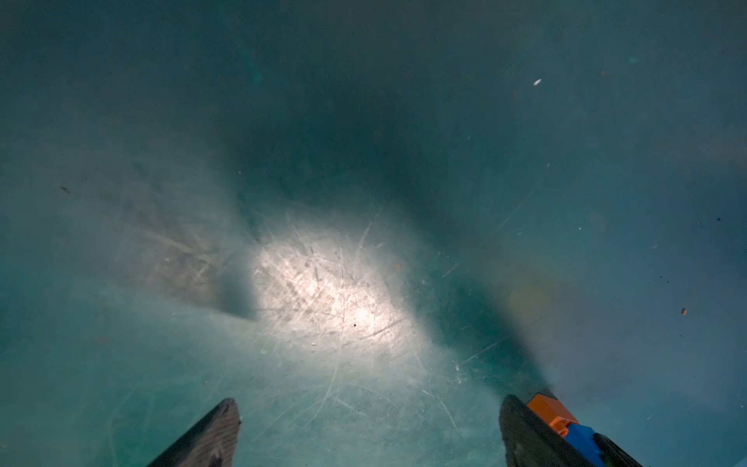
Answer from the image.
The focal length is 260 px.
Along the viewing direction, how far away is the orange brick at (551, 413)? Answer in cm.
It's about 18.7 cm away.
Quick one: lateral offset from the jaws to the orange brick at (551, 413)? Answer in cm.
My estimate is 13.1 cm right.
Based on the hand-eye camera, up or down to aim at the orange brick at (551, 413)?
The gripper should go down.
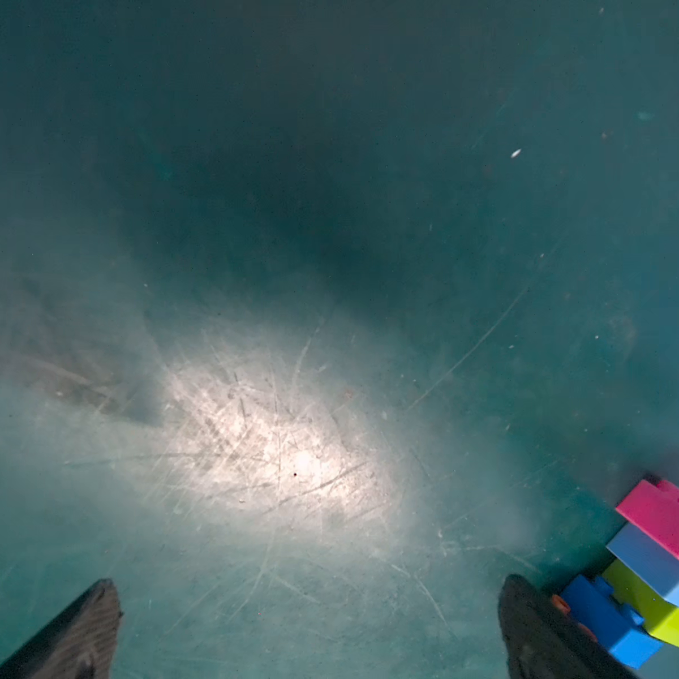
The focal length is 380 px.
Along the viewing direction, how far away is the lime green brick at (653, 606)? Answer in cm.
It's about 19.1 cm away.
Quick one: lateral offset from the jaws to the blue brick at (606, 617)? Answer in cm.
My estimate is 15.3 cm right.
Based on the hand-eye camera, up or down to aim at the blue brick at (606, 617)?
The gripper should go down.
